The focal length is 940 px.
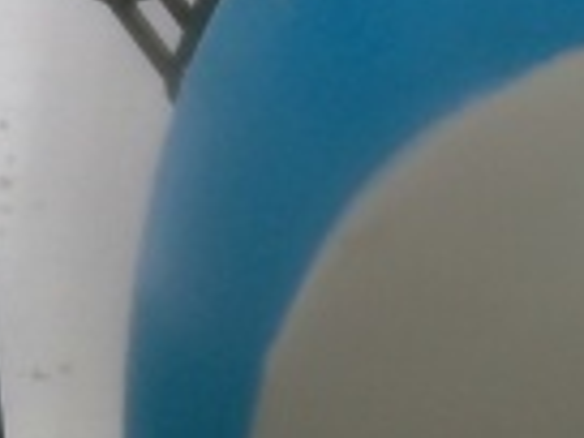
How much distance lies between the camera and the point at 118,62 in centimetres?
36.6

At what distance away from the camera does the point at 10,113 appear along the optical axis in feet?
1.199

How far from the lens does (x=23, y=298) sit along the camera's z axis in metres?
0.365

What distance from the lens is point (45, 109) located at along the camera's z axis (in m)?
0.366

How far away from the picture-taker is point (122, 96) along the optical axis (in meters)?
0.366

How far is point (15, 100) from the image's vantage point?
0.366 meters

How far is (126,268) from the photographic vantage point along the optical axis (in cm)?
36.6

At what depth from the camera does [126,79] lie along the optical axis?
36.6cm
